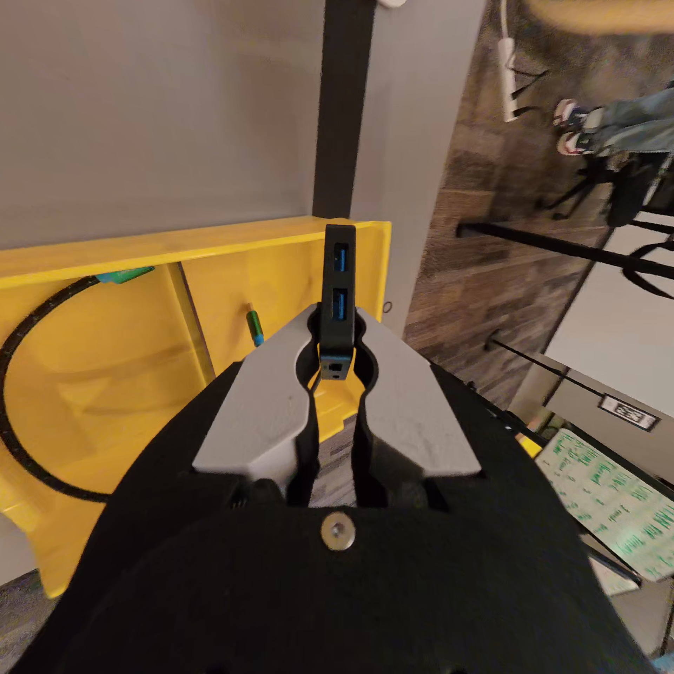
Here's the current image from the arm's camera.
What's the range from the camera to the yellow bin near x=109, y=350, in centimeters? 23.1 centimeters
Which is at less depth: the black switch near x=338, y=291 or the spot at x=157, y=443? the spot at x=157, y=443
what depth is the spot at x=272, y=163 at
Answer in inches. 9.4 inches
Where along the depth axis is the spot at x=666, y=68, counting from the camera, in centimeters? 210.9 centimeters
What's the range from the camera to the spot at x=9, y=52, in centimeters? 14.3 centimeters
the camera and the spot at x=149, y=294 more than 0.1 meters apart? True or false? true
